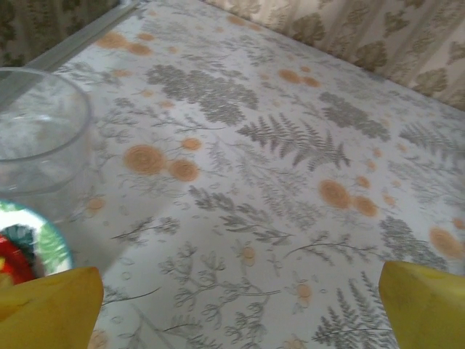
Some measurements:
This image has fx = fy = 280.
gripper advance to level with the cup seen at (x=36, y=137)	6.1 in.
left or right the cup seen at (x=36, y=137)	Left.
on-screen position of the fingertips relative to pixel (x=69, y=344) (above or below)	Above.
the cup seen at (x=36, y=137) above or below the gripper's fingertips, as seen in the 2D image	Above.
